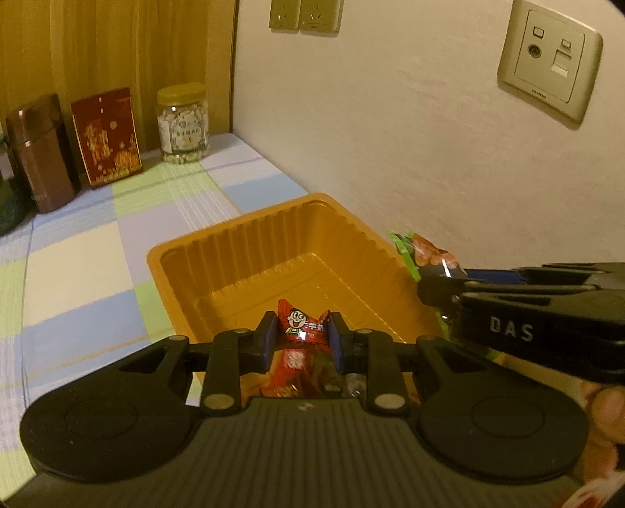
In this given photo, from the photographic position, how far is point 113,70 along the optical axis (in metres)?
0.377

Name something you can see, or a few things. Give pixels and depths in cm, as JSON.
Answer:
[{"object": "orange plastic tray", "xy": [219, 250], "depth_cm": 28.1}, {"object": "table", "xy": [78, 274], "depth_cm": 28.8}, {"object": "red candy packet", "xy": [303, 330], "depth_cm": 14.1}]

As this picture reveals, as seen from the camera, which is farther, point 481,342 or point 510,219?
point 510,219

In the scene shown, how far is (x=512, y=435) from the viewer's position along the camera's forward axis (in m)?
0.040

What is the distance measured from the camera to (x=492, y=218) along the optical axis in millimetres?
234

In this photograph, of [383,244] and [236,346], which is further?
[383,244]

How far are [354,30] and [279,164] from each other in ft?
0.934

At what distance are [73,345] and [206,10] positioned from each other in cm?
59.4

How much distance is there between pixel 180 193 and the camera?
0.430m

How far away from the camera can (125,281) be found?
11.52 inches

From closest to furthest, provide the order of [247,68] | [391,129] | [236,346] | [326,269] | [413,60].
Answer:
1. [236,346]
2. [413,60]
3. [391,129]
4. [326,269]
5. [247,68]

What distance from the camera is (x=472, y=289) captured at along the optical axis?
123mm

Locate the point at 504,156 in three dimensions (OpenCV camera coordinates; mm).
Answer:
(176, -79, 204)

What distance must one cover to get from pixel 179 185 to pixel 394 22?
0.395 metres

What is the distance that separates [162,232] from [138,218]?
2.31 inches

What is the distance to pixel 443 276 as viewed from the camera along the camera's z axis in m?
0.162

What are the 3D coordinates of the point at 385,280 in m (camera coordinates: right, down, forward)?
(0.082, 0.034, 0.285)

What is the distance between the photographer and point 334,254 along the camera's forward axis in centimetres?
33.3
